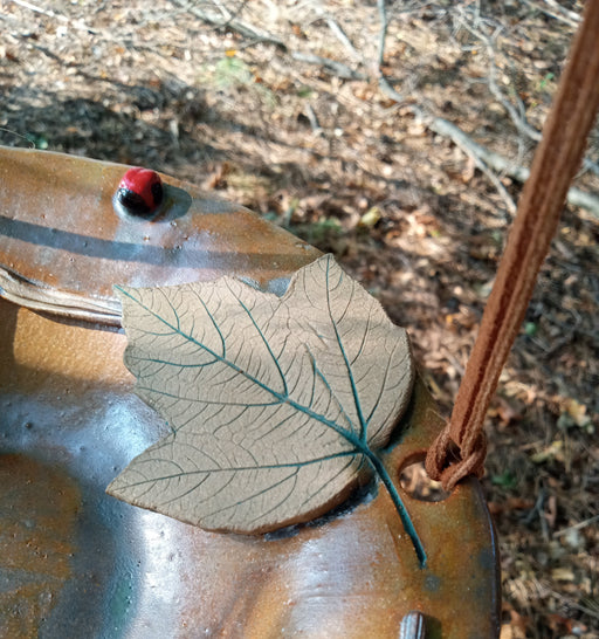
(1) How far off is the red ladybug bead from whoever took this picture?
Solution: 8.8 in
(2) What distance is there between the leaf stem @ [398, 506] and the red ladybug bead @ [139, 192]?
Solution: 4.0 in
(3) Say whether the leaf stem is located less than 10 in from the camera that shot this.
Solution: Yep
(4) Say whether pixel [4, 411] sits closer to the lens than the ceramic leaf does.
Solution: Nope
